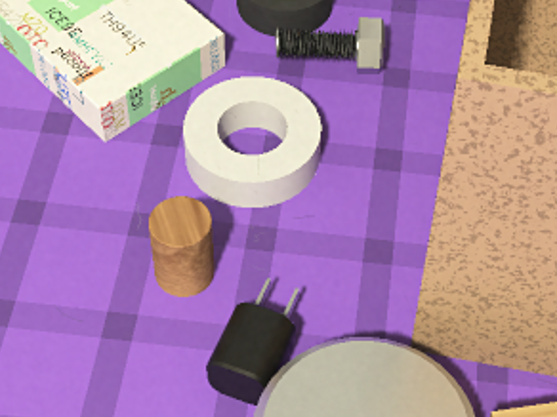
(1) What's the camera depth reading for the cylinder at column 182, row 246 in centimeters?
Solution: about 51.2 centimetres
(2) The spot at column 504, row 84 vs the spot at column 229, row 210: is the first one nearer the camera? True or false?
Solution: true
(3) What's the z-distance of the bolt at column 338, row 44 from the camera in centimeters?
Solution: about 60.9 centimetres
